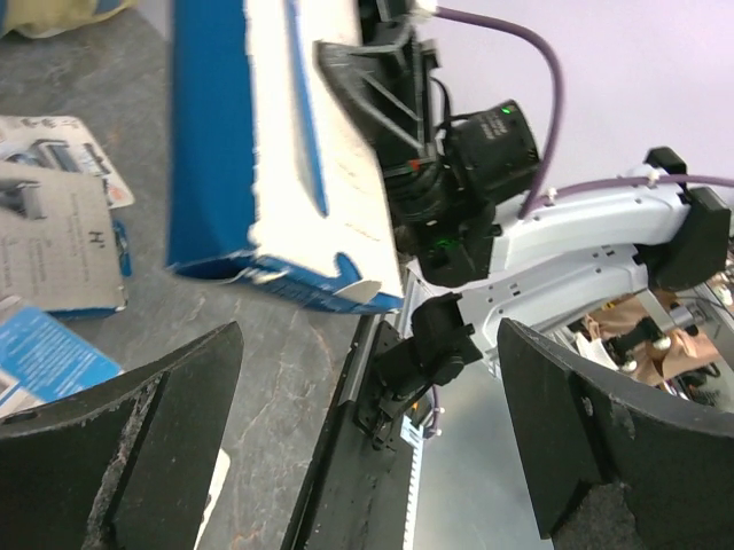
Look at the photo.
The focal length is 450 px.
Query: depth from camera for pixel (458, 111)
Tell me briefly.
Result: The depth is 69.8 cm.
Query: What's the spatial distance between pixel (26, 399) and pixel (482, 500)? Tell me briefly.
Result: Looks like 55.7 cm.
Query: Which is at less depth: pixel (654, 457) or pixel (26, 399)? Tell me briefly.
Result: Closer: pixel (654, 457)
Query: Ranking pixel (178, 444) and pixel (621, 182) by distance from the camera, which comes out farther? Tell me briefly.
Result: Pixel (621, 182) is the more distant one.
